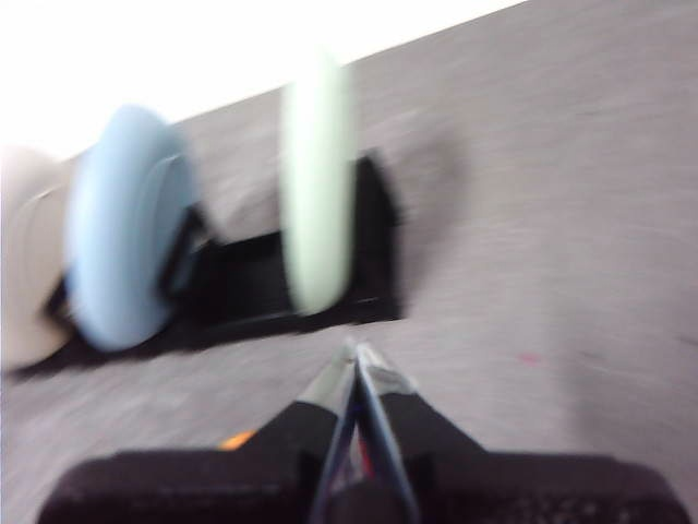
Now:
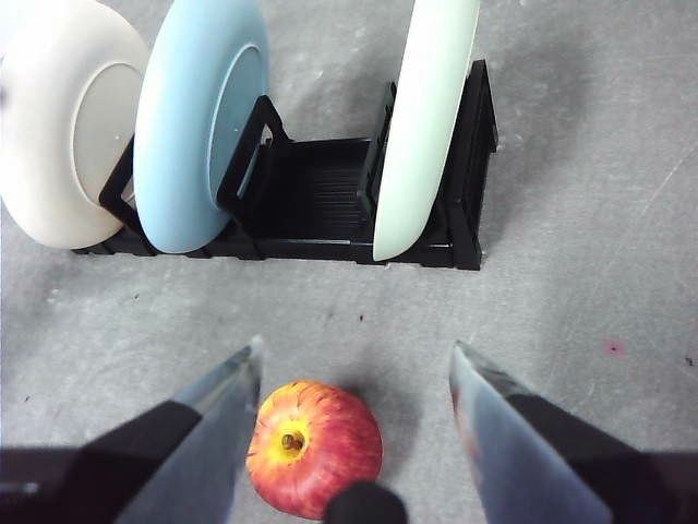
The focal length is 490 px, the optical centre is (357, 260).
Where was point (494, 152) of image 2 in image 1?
[396, 225]
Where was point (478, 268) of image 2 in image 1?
[400, 316]
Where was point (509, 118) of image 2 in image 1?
[407, 199]
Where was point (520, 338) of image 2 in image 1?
[445, 368]
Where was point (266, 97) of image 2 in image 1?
[193, 207]
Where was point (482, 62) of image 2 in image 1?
[372, 151]
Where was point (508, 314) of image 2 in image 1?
[432, 350]
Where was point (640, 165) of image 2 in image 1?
[516, 214]
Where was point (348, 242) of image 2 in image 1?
[283, 315]
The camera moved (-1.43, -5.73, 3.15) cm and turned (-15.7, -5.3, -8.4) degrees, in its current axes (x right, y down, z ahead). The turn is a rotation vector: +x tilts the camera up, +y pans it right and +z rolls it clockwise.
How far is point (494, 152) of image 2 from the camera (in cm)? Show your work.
Same point in image 1: (396, 225)
Lens distortion: small
Without the rotation = (396, 225) rotated by (15.7, 5.3, 8.4) degrees = (461, 93)
Disparity in y = 93 − 152 = -59 px
Pixels from centre = 93 − 260 = -167 px
Depth = (focal length × move down − pixels from centre × move ahead) ÷ disparity = (490 × (-5.73) − (-167) × 3.15) ÷ (-59) = (-2807.7 − (-526.05)) ÷ (-59) = -2281.65 ÷ (-59) = 38.7 cm
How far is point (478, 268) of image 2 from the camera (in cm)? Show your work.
Same point in image 1: (400, 316)
Lens distortion: small
Without the rotation = (400, 316) rotated by (15.7, 5.3, 8.4) degrees = (448, 190)
Disparity in y = 190 − 268 = -78 px
Pixels from centre = 190 − 260 = -70 px
Depth = (focal length × move down − pixels from centre × move ahead) ÷ disparity = (490 × (-5.73) − (-70) × 3.15) ÷ (-78) = (-2807.7 − (-220.5)) ÷ (-78) = -2587.2 ÷ (-78) = 33.2 cm
